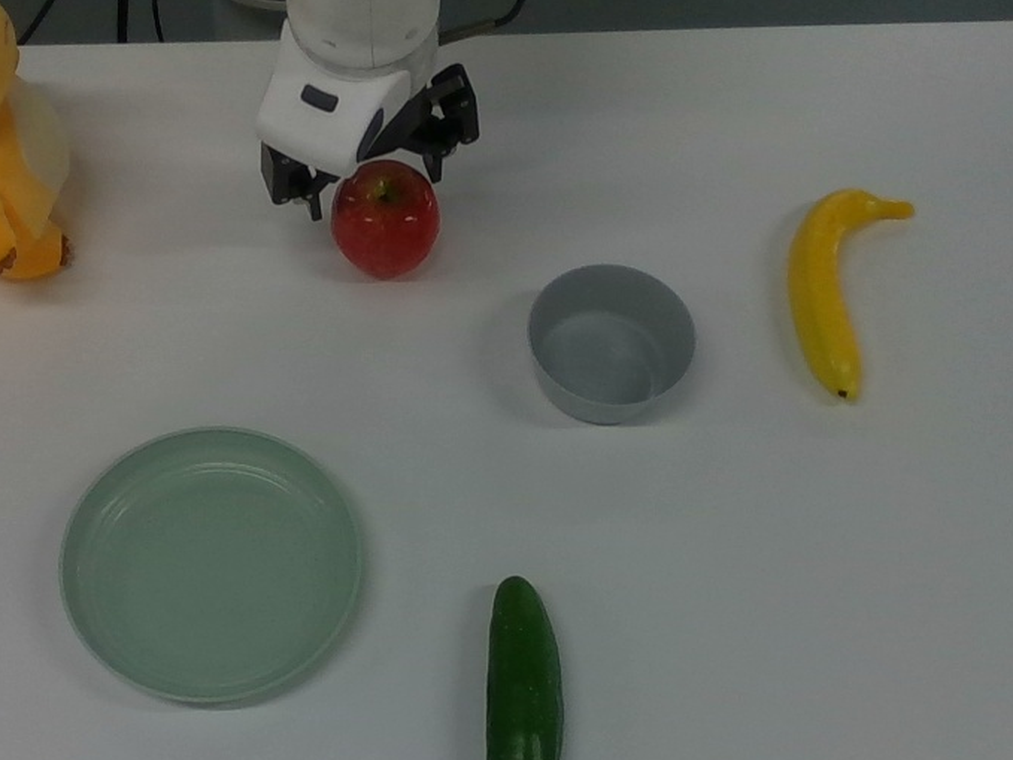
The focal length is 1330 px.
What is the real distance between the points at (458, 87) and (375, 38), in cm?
15.2
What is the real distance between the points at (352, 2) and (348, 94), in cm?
6.8
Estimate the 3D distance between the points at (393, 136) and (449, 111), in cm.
6.6
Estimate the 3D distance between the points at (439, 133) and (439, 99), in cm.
4.6
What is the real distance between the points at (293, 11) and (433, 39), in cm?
8.4
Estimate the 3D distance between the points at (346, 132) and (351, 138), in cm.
0.4
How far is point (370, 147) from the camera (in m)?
0.847
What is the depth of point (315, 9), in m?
0.720
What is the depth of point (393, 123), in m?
0.830
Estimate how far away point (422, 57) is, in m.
0.775
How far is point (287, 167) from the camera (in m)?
0.883
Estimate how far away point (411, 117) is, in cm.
83.7
